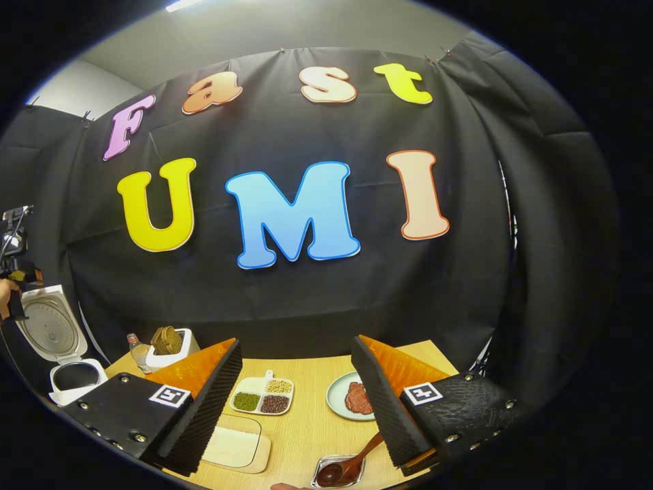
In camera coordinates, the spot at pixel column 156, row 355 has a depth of 36.4 cm.
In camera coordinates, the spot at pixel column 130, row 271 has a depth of 53.0 cm.
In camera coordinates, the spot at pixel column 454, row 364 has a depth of 64.2 cm.
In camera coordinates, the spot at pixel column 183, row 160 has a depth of 55.3 cm.
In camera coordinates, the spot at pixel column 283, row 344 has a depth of 61.8 cm.
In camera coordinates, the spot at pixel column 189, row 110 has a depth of 54.1 cm.
